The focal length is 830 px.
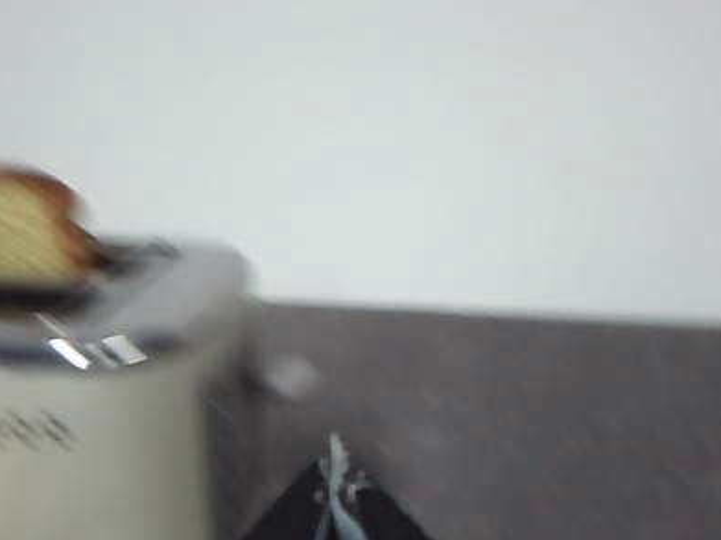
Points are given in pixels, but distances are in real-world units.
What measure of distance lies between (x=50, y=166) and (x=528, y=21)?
481 mm

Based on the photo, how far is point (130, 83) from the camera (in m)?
0.80

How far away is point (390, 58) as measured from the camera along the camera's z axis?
2.486 feet

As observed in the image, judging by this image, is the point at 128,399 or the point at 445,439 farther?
the point at 445,439

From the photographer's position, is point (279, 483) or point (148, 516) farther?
point (279, 483)

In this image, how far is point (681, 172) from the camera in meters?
0.75

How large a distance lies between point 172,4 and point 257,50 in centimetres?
8.7

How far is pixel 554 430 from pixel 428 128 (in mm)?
307

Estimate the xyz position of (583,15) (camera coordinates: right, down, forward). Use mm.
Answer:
(187, -214, 724)

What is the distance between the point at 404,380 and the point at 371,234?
18.0 cm

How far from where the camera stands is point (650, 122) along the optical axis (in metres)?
0.74

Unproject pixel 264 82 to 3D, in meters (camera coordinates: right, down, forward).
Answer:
(-0.089, -0.174, 0.781)

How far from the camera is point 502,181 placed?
0.78 metres

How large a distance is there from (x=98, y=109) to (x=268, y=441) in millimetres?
401

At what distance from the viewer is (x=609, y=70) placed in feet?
2.40

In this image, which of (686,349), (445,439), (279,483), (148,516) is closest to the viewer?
(148,516)

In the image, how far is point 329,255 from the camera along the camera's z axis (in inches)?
32.56

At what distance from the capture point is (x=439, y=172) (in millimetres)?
783

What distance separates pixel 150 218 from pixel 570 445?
0.48 m

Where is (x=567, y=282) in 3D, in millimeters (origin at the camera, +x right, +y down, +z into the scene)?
(196, 13, 798)

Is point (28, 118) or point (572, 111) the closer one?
point (572, 111)

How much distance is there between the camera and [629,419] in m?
0.62

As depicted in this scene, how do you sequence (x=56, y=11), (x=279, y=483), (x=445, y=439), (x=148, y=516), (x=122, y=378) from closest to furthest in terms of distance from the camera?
(x=122, y=378), (x=148, y=516), (x=279, y=483), (x=445, y=439), (x=56, y=11)
